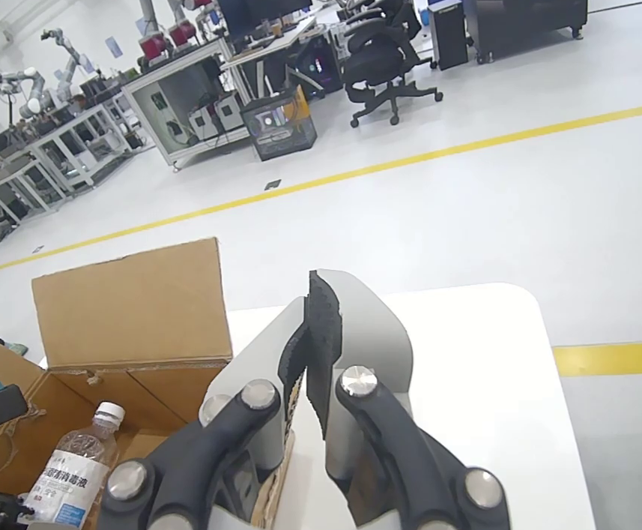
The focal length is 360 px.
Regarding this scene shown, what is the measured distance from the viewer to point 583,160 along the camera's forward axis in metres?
1.69

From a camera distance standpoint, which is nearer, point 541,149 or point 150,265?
point 150,265

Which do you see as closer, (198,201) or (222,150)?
(198,201)

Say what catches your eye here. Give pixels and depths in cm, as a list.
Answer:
- bottle [67, 481]: 32.2 cm
- box [130, 323]: 38.7 cm

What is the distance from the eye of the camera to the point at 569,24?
2.87m

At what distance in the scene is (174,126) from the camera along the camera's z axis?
3.67m

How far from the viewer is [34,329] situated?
226.1cm

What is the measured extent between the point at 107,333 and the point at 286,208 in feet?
6.50

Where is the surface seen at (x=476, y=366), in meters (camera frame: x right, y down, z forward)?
(0.183, 0.120, 0.420)

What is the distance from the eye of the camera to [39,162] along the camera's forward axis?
14.740 feet

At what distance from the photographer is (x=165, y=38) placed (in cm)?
341.5

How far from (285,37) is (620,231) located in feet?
8.93

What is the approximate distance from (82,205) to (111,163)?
105.5 centimetres

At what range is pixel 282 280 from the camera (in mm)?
1763

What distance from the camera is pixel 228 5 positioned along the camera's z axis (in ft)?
9.20

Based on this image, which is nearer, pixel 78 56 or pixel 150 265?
pixel 150 265

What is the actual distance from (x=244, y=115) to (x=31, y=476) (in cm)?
300.1

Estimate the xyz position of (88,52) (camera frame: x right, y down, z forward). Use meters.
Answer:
(-3.522, -3.202, 5.442)
